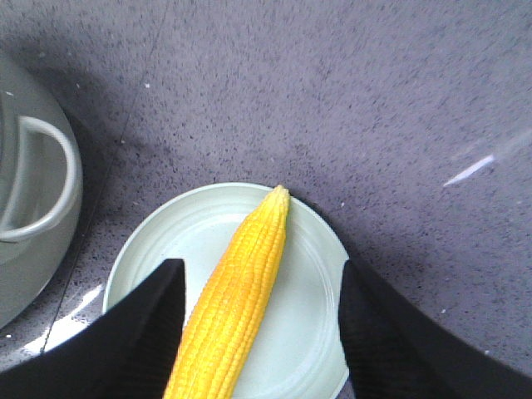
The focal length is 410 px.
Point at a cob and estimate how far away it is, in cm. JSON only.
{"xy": [220, 330], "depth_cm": 29.3}
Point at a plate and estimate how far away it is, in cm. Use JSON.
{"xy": [296, 361], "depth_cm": 32.9}
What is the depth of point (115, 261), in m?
0.324
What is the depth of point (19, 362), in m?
0.329
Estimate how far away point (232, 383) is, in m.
0.290
